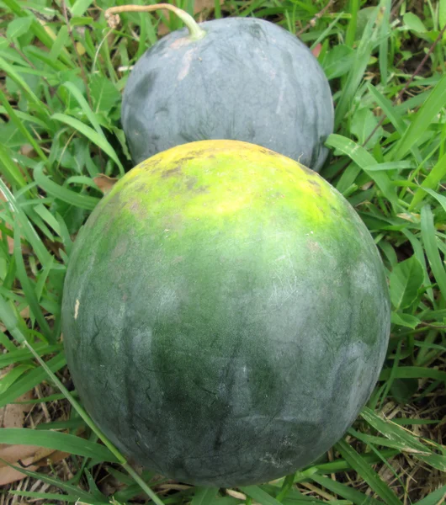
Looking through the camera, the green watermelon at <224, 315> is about 0.547 m away.
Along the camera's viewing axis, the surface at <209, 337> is 0.549 m out.
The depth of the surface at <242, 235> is 0.553 m.
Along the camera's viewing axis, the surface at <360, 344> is 0.581 m out.
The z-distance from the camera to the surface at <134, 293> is 0.561 m.
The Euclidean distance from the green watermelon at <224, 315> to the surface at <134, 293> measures 0.065 m.
